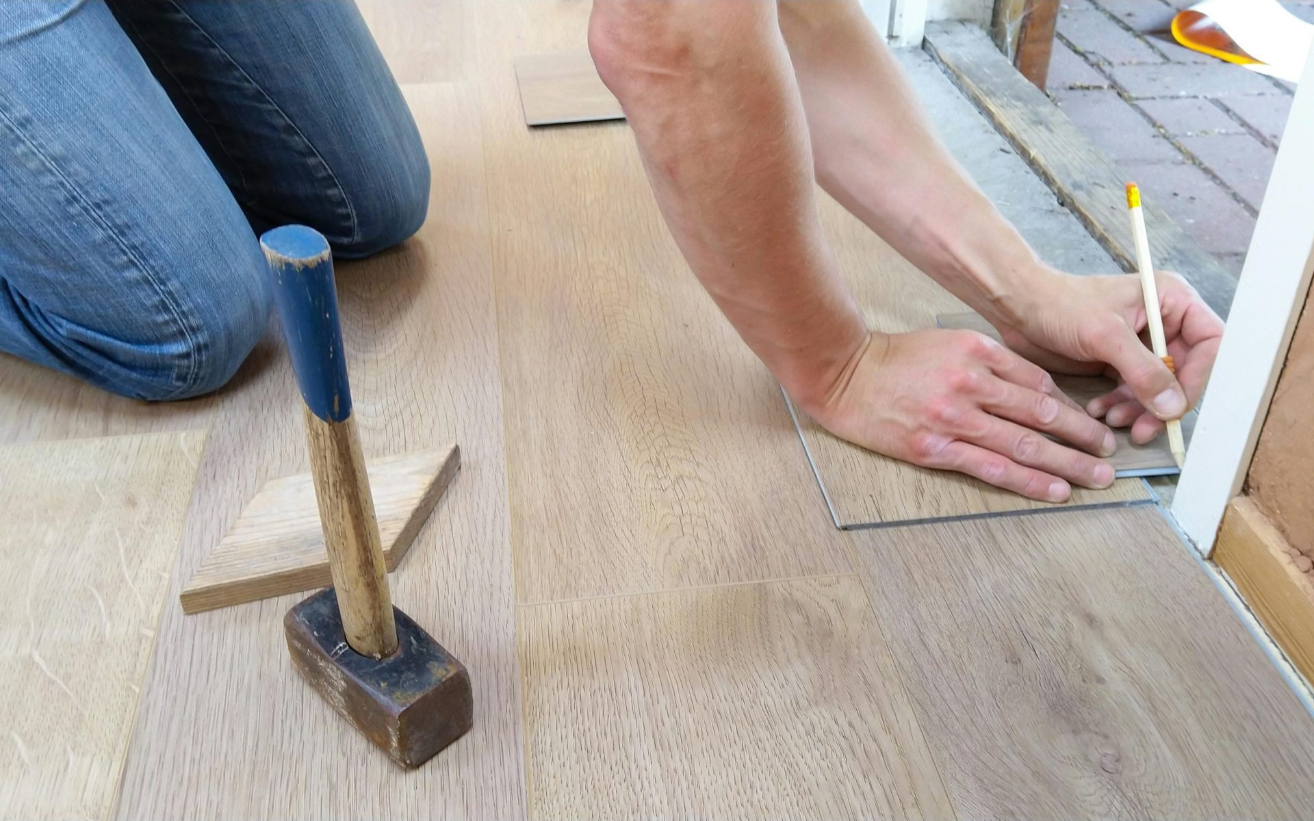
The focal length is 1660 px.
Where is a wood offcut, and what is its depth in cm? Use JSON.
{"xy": [297, 529], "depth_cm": 89.2}
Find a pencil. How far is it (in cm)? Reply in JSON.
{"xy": [1154, 309], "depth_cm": 92.8}
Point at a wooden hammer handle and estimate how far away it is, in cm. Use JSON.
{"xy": [331, 435], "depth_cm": 71.1}
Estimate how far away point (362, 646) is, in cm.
78.2
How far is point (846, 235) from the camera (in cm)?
118.0
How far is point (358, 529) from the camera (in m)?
0.744
